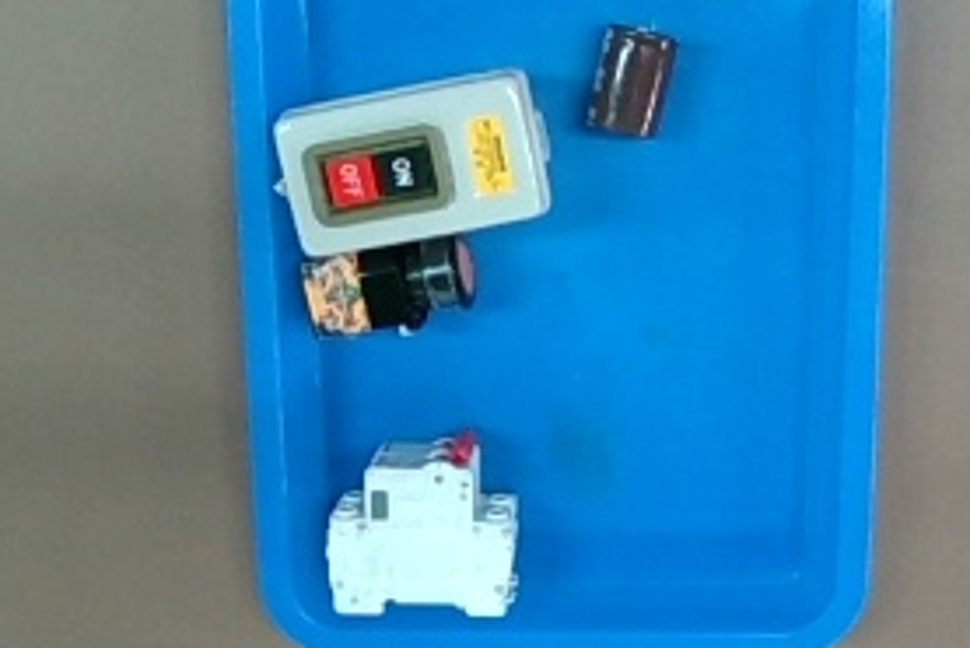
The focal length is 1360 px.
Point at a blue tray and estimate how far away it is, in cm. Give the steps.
Location: (660, 366)
Opposite edges: (243, 266), (880, 266)
Size in pixels = 880 − 243 = 637 px
True size ≈ 26.1 cm
Distance = focal length × true size / size in pixels = 1360 × 26.1 / 637 = 55.7 cm
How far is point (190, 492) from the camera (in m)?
0.61
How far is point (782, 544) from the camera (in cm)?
61.4
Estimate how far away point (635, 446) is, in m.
0.60
